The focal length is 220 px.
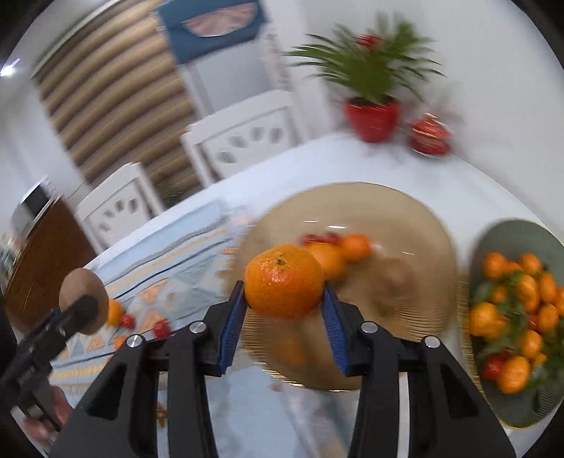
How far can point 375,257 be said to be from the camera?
11.07 inches

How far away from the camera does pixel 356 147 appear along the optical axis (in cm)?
51.9

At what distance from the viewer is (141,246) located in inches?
18.73

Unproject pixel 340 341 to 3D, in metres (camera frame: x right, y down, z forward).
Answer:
(0.023, 0.042, 0.076)

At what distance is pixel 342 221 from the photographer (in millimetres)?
315

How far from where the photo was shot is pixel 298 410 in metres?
0.17

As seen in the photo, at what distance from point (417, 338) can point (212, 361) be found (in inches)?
8.01

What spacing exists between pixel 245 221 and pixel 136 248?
330 millimetres

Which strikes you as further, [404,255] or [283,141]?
[283,141]

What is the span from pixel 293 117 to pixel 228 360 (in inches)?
27.52

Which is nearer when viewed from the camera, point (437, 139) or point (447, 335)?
point (447, 335)

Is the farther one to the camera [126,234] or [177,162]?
[177,162]

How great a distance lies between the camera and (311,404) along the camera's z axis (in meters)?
0.17

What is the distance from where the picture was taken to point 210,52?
2.338ft

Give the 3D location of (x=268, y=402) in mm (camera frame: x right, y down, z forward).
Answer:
(-16, 184, 184)

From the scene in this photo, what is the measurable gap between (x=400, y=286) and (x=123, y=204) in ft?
2.73

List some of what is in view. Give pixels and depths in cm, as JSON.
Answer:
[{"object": "tabletop", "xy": [405, 165], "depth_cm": 41.7}]

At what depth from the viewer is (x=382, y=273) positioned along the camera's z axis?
220 millimetres
